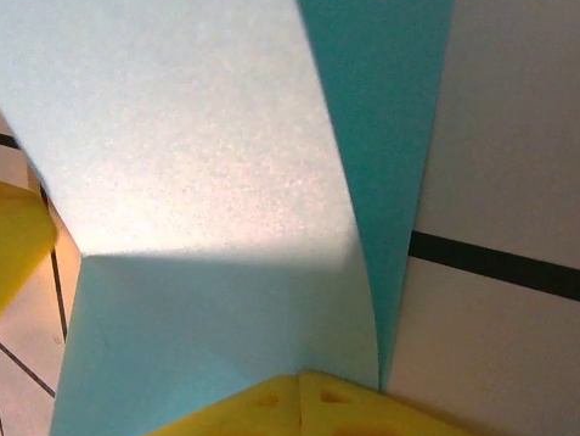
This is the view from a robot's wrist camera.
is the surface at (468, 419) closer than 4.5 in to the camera Yes.
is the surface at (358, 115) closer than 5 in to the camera Yes.
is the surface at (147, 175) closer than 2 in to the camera No.
